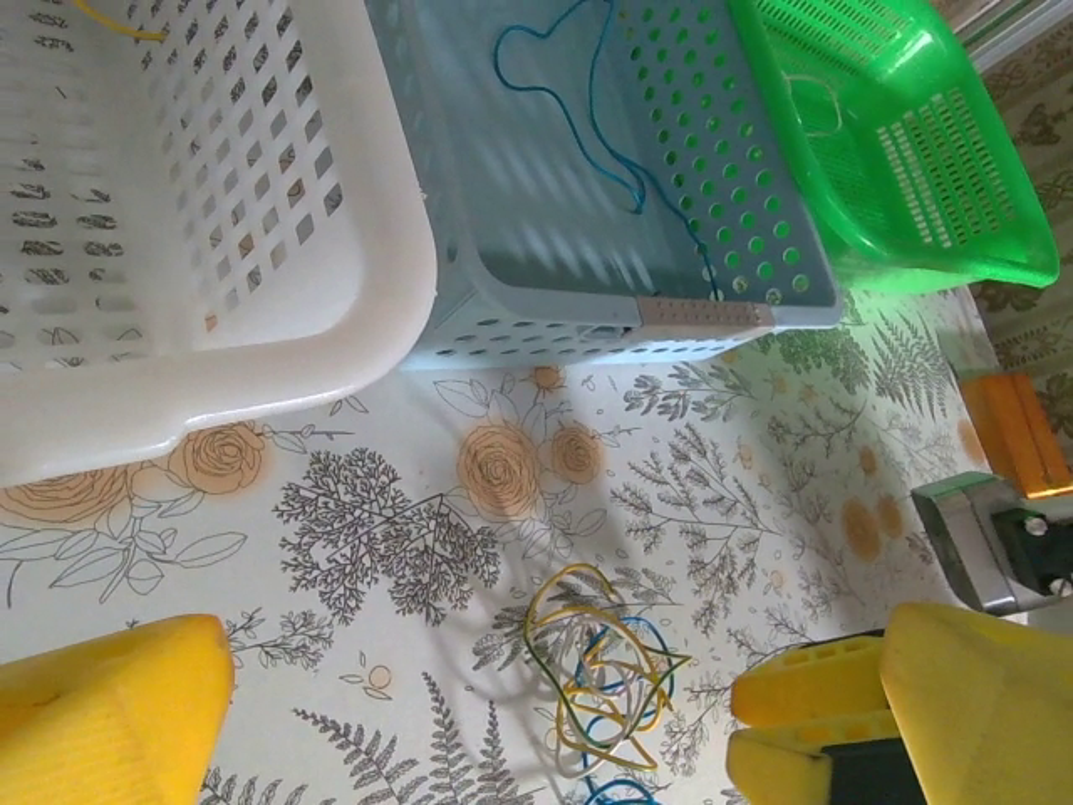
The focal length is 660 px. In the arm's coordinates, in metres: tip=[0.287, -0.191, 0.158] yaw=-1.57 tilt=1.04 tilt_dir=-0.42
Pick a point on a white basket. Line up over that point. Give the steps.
White basket: pixel (218, 260)
Where the gripper would land: (287, 684)
Offset right in the picture ≈ -0.049 m
Offset up in the picture ≈ 0.115 m
Picture right, in the arm's axes = (cos(yaw), sin(yaw)) = (cos(-1.57), sin(-1.57)) = (0.001, -1.000)
Picture up, in the arm's axes = (-sin(yaw), cos(yaw)) = (1.000, 0.001)
Move = offset right × picture right + offset up × picture up = -0.049 × (0.001, -1.000) + 0.115 × (1.000, 0.001) = (0.115, 0.049) m
New position = tip + move = (0.287, -0.191) + (0.115, 0.049) = (0.402, -0.142) m
Distance to move = √(0.115² + 0.049²) = 0.125 m
Lined up already (within 0.02 m)? 0.125 ≥ 0.02, so no
